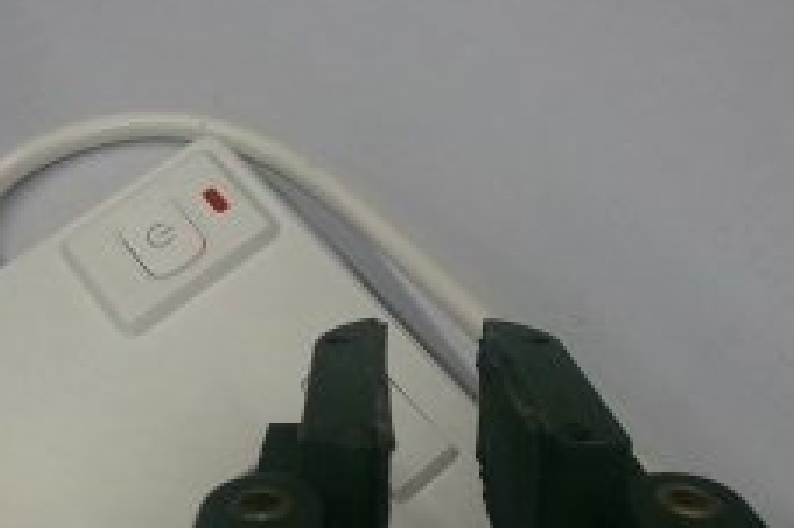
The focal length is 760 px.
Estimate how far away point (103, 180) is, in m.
0.191
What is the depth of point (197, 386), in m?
0.141
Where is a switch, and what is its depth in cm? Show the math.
Location: (162, 239)
Edges: (140, 257), (185, 218)
Apparent size = √((185 − 140)² + (257 − 218)²) = 60 px
True size ≈ 1.2 cm
Distance from the camera = focal length × true size / apparent size = 760 × 1.2 / 60 = 15.2 cm
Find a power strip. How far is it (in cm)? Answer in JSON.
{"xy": [92, 382], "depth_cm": 14.3}
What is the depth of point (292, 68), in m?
0.205
